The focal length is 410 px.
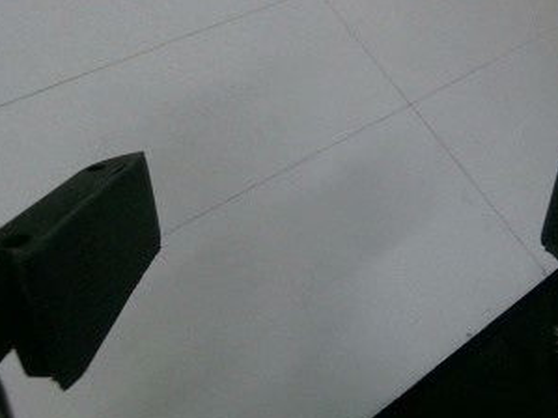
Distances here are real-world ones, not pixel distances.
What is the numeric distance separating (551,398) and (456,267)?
0.065 meters

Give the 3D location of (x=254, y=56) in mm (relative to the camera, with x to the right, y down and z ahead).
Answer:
(-12, -81, 216)

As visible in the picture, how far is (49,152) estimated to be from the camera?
19.2 cm

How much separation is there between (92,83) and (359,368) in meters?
0.181

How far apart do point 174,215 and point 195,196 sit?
0.012 meters

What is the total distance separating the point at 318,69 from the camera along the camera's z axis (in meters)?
0.214

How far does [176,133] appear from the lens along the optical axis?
0.198 meters

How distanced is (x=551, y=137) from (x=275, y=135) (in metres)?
0.150

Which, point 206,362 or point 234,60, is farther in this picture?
point 234,60

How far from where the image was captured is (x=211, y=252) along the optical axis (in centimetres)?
17.7

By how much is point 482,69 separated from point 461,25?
0.033 m

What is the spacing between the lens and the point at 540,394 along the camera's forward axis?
0.158 meters

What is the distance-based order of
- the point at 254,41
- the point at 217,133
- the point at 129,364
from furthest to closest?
the point at 254,41
the point at 217,133
the point at 129,364

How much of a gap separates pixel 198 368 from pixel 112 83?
14.0 centimetres

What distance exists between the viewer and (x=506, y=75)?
21.8 cm

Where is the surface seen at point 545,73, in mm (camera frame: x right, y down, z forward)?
(156, -80, 219)

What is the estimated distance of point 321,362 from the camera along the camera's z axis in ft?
0.529

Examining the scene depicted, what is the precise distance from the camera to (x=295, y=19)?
22.6 centimetres

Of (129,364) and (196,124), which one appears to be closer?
(129,364)

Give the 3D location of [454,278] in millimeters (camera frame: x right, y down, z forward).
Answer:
(79, 32, 175)

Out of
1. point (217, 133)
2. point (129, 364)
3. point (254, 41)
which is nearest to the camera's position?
point (129, 364)

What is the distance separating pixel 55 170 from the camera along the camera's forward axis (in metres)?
0.189

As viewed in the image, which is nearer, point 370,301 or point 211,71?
point 370,301
